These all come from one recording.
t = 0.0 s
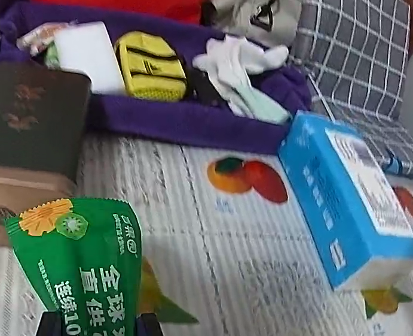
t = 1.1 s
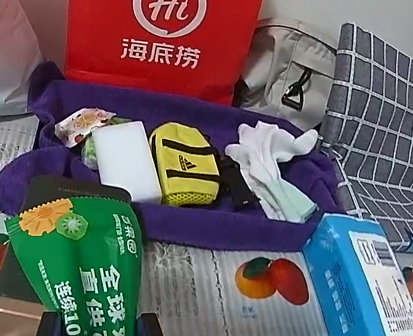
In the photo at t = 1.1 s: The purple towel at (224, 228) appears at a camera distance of 33.0 cm.
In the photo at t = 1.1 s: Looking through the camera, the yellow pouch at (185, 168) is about 37.9 cm away.
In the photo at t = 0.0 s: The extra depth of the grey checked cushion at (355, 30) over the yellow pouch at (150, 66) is 12.2 cm.
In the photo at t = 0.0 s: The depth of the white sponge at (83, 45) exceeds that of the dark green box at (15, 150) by 12.6 cm.
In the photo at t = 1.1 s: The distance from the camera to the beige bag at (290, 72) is 51.9 cm.
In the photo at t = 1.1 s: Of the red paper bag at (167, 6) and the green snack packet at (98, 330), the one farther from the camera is the red paper bag.
